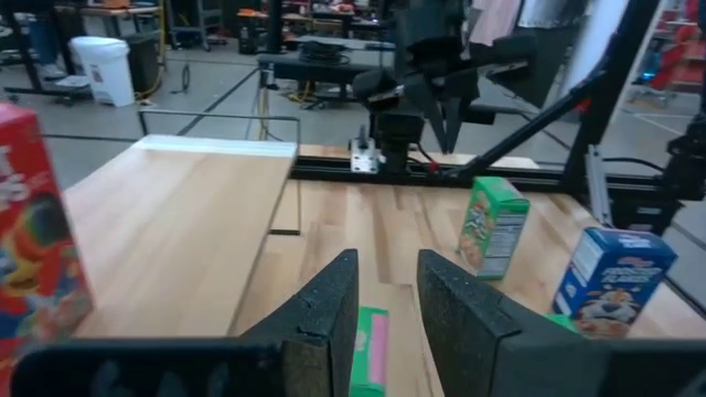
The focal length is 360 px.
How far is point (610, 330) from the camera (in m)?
0.398
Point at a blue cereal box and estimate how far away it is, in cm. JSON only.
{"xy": [623, 259], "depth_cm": 35.4}
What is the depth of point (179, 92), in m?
4.028
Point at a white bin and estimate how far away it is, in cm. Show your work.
Position in the image: (102, 51)
Opposite edges: (98, 36), (106, 103)
Apparent size = √((106 − 98)² + (103 − 36)²) = 67 px
Real size ≈ 60.0 cm
Depth = focal length × real size ÷ apparent size = 360 × 60.0 ÷ 67 = 322.4 cm
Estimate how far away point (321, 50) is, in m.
1.043
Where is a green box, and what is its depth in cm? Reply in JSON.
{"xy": [368, 373], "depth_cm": 21.3}
